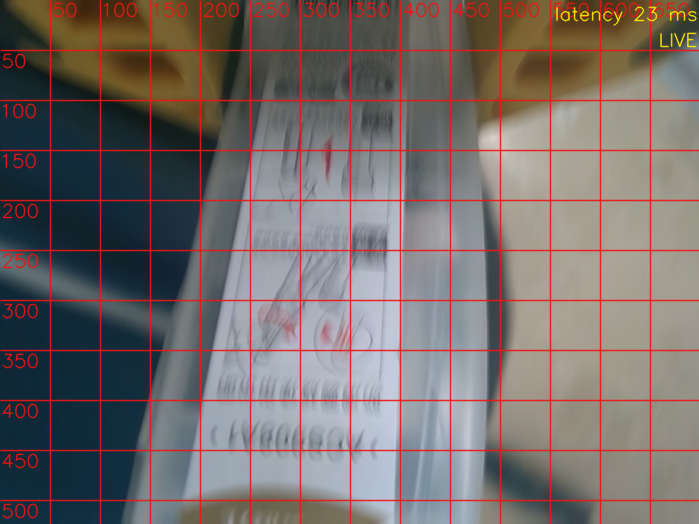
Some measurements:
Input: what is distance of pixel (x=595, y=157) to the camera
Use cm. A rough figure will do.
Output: 26 cm
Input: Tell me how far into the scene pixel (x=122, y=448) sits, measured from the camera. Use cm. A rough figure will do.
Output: 15 cm
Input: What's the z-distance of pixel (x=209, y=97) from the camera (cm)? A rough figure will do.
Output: 7 cm
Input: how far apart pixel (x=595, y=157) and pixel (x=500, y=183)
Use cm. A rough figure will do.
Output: 7 cm
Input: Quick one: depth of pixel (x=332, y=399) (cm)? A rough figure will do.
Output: 6 cm
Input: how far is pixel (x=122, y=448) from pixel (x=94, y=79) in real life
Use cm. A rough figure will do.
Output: 14 cm
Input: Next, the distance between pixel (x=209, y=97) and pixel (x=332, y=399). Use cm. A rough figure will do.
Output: 6 cm
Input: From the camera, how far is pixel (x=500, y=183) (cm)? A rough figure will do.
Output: 25 cm
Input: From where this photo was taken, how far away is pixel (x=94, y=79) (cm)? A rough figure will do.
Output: 7 cm
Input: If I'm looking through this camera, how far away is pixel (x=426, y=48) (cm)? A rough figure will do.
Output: 8 cm
